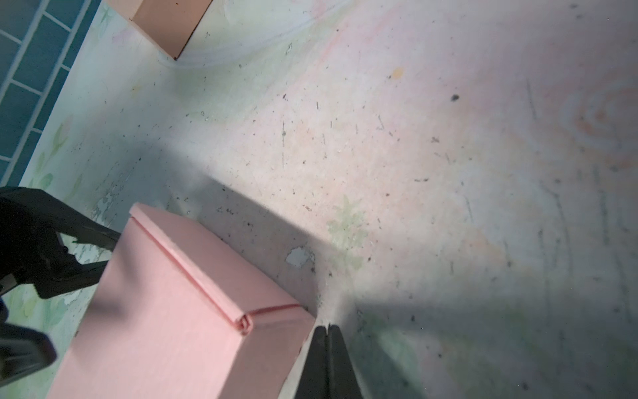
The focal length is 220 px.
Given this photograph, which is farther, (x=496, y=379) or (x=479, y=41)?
(x=479, y=41)

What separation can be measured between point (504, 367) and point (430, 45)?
13.7 cm

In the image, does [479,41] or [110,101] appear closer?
[479,41]

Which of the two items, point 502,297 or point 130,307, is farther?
point 130,307

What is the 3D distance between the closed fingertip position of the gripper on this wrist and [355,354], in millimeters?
19

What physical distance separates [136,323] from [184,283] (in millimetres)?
35

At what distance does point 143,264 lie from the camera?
0.110 meters

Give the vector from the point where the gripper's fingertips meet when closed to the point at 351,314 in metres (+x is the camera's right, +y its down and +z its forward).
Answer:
(0.013, -0.004, 0.010)

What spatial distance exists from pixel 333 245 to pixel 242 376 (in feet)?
0.206

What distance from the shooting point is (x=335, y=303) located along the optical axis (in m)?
0.109

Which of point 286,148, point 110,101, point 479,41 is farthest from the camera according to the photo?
point 110,101

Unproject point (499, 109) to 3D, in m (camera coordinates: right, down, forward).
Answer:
(0.075, -0.040, 0.097)

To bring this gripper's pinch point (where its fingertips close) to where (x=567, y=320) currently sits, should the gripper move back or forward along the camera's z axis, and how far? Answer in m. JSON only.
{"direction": "back", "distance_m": 0.019}

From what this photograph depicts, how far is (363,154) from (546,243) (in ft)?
0.263

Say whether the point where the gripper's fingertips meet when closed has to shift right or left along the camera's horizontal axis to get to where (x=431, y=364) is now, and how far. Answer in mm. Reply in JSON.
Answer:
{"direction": "right", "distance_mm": 43}

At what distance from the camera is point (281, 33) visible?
0.170 meters

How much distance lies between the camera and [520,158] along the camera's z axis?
0.090 meters

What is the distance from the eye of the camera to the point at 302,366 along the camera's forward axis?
4.31 inches

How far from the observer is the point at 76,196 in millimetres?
270

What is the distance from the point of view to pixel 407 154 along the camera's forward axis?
0.109 meters

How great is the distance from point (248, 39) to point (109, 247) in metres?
0.175

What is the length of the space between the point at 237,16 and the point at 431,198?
22.3cm

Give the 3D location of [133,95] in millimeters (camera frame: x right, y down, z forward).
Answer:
(-220, -122, 259)

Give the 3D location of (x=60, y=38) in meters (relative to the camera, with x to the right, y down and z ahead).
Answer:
(-0.496, -0.301, 0.426)

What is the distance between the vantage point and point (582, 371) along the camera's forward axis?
0.233 ft

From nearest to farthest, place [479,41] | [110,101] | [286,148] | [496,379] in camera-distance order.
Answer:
[496,379], [479,41], [286,148], [110,101]

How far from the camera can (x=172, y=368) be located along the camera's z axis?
0.088 metres
